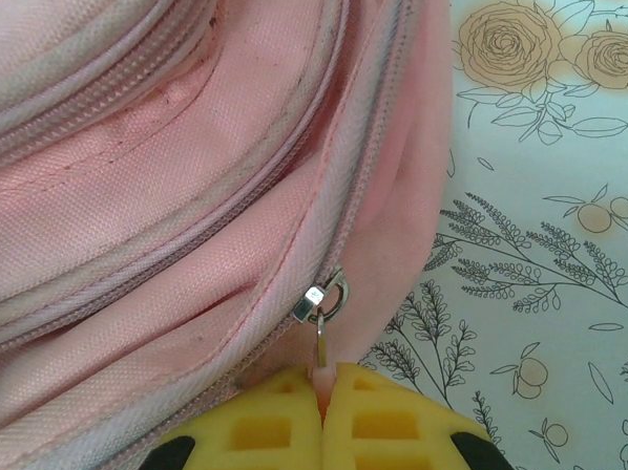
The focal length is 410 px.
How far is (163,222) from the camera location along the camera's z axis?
0.094 m

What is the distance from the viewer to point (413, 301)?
14.6cm

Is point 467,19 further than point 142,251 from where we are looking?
Yes

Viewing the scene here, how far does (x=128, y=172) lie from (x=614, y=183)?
16.4 cm

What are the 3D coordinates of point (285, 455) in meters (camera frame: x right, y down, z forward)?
(-0.004, 0.032, 0.059)

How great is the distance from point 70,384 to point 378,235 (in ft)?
0.263

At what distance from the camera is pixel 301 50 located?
3.96 inches

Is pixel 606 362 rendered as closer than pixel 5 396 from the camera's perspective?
No

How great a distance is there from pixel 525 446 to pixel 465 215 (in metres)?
0.080

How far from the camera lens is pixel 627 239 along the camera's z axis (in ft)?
0.474

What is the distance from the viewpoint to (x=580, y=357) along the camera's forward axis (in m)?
0.137

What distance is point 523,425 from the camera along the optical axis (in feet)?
0.441

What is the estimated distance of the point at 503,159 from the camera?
0.155 meters

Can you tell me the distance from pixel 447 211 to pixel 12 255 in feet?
0.434

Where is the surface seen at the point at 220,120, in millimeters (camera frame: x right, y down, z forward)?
(-22, -28, 98)

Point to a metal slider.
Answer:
[321, 296]

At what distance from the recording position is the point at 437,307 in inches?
5.70

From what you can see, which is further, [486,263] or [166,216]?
[486,263]
